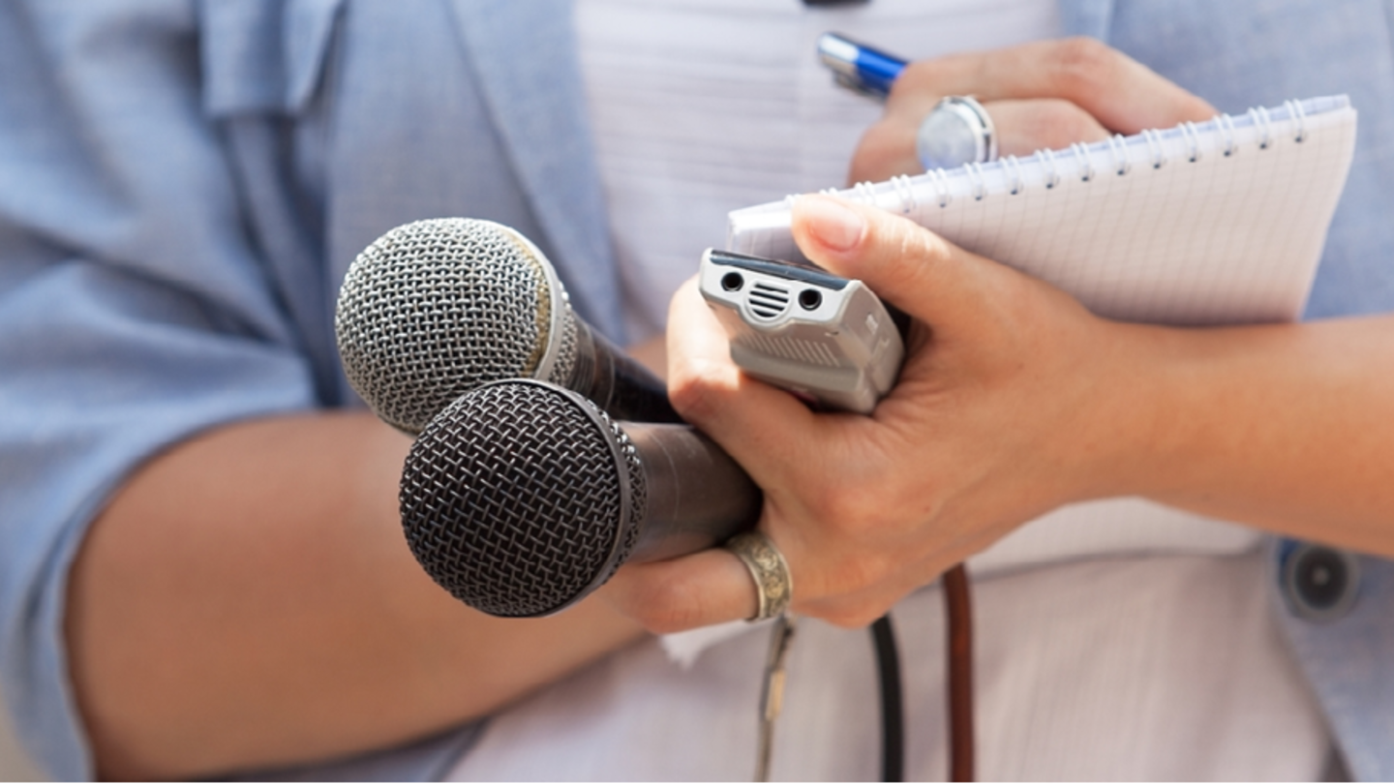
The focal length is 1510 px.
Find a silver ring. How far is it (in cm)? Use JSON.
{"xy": [764, 572], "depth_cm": 35.3}
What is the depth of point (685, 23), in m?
0.486
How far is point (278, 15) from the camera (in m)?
0.510
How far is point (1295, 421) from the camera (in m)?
0.411
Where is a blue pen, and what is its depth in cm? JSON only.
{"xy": [859, 65], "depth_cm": 42.9}
